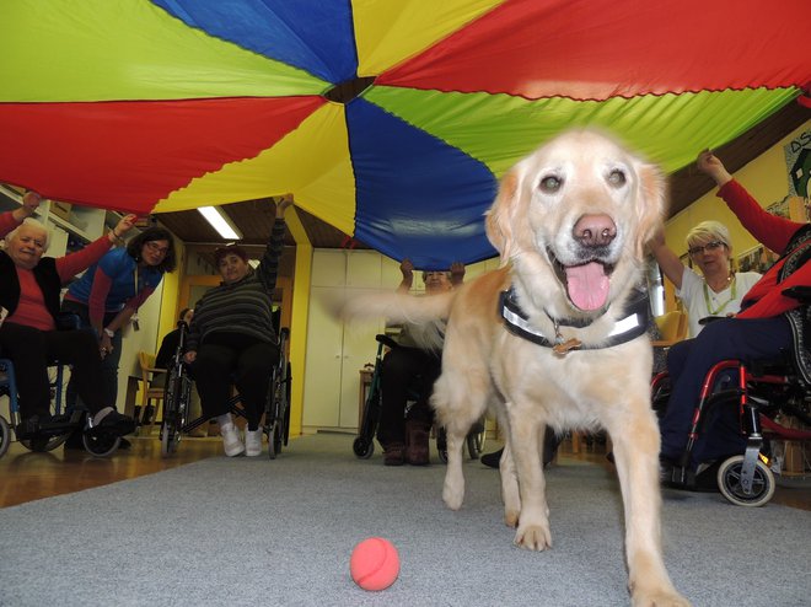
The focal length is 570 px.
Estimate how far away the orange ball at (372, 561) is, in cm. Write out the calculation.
Edges: (375, 536), (375, 591)
Actual span: about 11.2 cm
Span in pixels = 591 - 536 = 55 px
Distance = focal length * actual span / span in pixels = 570 * 11.2 / 55 = 116.1 cm
